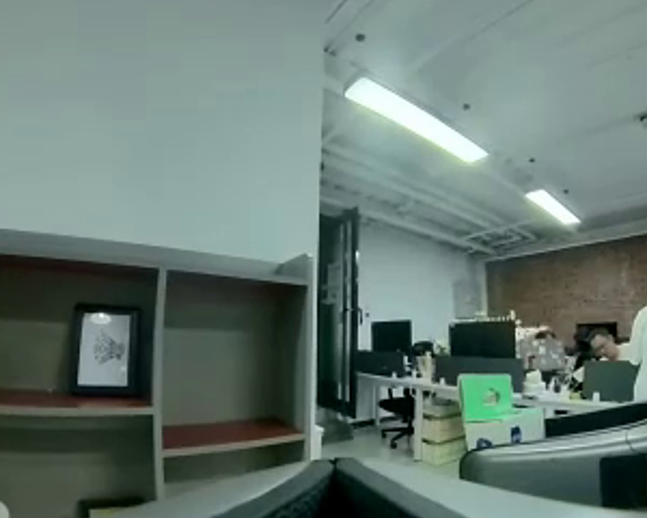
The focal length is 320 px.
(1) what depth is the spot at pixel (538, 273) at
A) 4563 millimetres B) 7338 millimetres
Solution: A) 4563 millimetres
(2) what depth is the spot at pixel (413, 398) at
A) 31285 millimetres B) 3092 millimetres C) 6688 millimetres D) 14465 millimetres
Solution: B) 3092 millimetres
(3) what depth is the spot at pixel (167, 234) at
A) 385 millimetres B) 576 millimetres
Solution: B) 576 millimetres
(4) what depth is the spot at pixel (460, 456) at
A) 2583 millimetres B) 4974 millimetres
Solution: A) 2583 millimetres
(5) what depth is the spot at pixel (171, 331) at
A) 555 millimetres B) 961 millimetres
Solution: A) 555 millimetres
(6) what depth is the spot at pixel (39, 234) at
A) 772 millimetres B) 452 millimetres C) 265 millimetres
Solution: B) 452 millimetres
